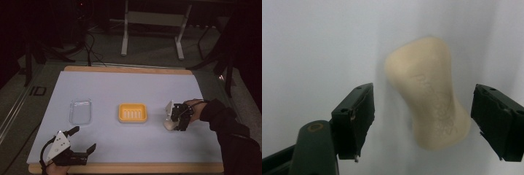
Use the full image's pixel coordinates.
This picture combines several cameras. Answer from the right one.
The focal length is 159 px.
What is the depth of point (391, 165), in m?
0.166
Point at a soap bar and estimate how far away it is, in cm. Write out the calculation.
Location: (428, 92)
Opposite edges: (410, 42), (448, 146)
Apparent size = √((448 - 410)² + (146 - 42)²) = 111 px
Physical size ≈ 8.8 cm
Depth = focal length × physical size / apparent size = 159 × 8.8 / 111 = 12.6 cm
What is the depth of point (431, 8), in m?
0.128
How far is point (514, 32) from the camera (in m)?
0.141
